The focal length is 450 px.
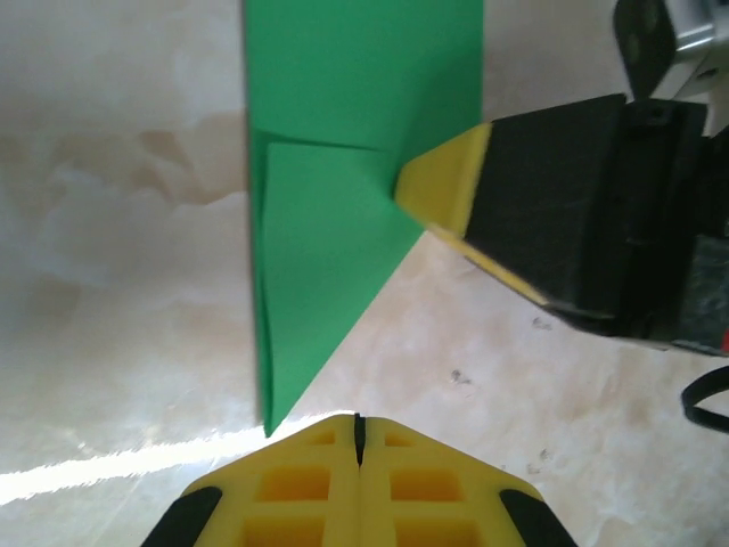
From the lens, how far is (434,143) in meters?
0.169

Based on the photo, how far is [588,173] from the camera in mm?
118

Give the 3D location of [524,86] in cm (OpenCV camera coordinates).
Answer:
(7.1, -8.1, 18.8)

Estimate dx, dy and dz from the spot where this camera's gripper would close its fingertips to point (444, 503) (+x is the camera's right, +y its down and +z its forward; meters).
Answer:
(0.011, -0.003, -0.033)

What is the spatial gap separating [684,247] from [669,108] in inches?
1.61

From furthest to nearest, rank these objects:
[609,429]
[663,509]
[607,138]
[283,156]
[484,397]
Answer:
[663,509] → [609,429] → [484,397] → [283,156] → [607,138]

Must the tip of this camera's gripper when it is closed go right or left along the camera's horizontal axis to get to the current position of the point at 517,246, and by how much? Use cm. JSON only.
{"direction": "right", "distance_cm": 4.4}

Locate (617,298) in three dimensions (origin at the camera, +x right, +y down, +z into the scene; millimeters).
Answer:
(69, 5, 118)

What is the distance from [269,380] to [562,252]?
0.098m

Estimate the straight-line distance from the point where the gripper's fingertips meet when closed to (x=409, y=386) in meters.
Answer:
0.088

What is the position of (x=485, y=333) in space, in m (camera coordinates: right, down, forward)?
(0.056, 0.024, 0.196)

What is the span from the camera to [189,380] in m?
0.136

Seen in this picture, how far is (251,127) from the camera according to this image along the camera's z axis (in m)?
0.135

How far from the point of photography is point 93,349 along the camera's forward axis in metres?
0.122

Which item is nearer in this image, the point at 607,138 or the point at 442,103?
the point at 607,138

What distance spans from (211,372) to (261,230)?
47mm

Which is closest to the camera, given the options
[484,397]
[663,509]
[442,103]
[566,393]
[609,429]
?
[442,103]

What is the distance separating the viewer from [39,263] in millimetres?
113

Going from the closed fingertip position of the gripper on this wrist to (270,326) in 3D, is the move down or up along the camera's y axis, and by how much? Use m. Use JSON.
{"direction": "up", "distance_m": 0.018}

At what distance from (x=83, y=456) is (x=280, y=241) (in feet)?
0.273

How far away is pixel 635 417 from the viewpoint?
0.269 metres

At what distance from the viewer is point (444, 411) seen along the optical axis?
0.623 feet

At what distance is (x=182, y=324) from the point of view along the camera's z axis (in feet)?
0.435

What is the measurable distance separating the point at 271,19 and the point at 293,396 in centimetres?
12.0

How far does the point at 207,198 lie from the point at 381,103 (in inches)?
2.70

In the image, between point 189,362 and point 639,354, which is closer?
point 189,362

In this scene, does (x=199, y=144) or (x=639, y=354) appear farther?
(x=639, y=354)
